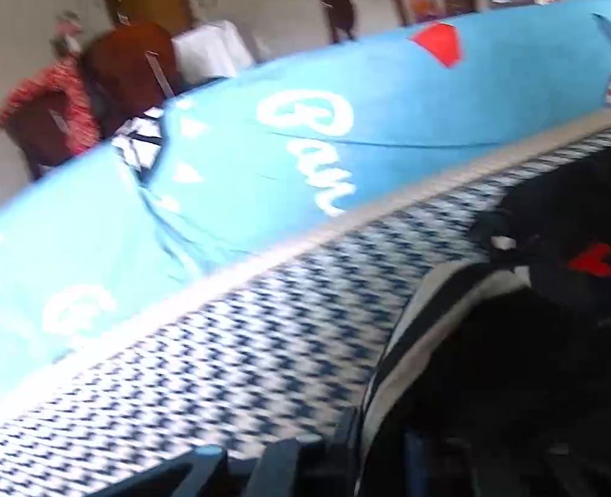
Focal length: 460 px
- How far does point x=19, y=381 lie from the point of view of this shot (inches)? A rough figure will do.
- Approximately 16 in.
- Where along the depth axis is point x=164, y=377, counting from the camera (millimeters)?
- Approximately 334 mm.
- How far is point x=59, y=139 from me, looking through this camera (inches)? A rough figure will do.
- Approximately 58 in.
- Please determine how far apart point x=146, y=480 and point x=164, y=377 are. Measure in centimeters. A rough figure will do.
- Approximately 27 cm.
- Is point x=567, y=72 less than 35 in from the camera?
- Yes.
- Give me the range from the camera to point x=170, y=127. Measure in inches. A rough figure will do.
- Approximately 17 in.
